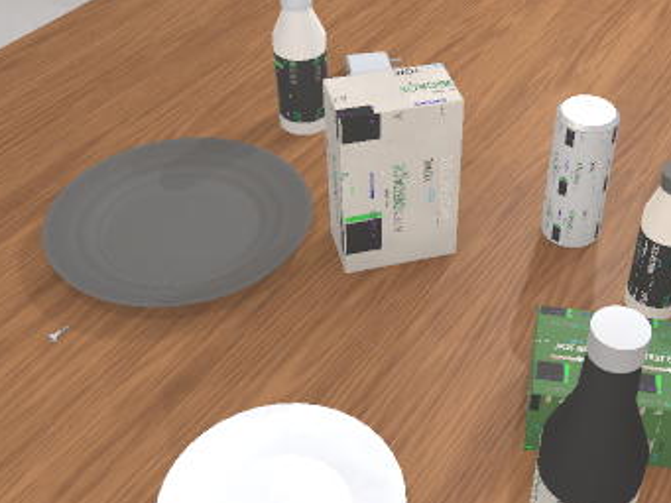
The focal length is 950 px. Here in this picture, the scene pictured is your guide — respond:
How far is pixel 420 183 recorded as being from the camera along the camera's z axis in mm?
785

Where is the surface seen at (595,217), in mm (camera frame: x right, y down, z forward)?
(228, -30, 821)

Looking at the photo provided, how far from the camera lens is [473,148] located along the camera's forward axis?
96.4 centimetres

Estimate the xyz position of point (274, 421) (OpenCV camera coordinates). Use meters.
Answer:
(-0.043, 0.123, 0.702)

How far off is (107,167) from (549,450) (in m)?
0.57

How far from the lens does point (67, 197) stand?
900mm

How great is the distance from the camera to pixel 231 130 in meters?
1.00

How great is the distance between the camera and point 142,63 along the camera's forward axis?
1106 millimetres

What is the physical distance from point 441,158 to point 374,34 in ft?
1.36

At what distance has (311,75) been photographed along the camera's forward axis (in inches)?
37.25

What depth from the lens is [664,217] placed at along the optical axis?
0.71 m

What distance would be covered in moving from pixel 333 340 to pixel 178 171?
0.27 m

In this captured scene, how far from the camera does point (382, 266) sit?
0.84 m

